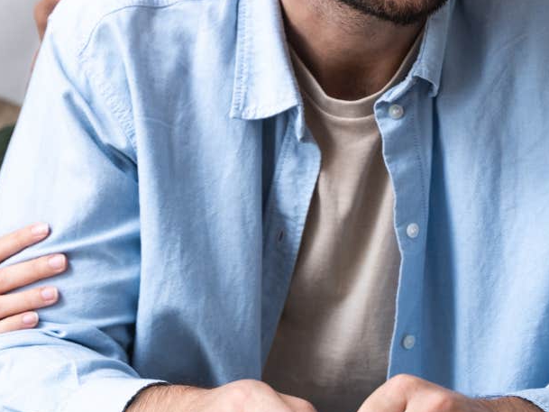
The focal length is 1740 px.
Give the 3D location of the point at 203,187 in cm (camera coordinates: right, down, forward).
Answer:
(-6, -1, 136)

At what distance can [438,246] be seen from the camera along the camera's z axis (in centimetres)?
139

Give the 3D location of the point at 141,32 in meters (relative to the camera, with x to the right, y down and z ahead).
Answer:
(-0.10, -0.14, 1.36)

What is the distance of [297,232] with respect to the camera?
4.48 feet

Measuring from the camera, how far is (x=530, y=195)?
1.36 metres

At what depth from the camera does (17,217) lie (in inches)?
52.9

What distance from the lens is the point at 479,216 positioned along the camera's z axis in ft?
4.49

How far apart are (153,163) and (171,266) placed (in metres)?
0.08

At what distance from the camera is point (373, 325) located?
4.55 ft

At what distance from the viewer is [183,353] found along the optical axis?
135 centimetres

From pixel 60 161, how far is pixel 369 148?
9.5 inches

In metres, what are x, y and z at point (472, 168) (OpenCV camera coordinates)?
(0.15, -0.03, 1.37)

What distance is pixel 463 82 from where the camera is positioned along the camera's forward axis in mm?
1380

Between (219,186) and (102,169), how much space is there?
9 centimetres

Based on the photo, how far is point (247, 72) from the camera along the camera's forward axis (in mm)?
1358

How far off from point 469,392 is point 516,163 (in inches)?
7.2

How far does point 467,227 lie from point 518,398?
0.68 ft
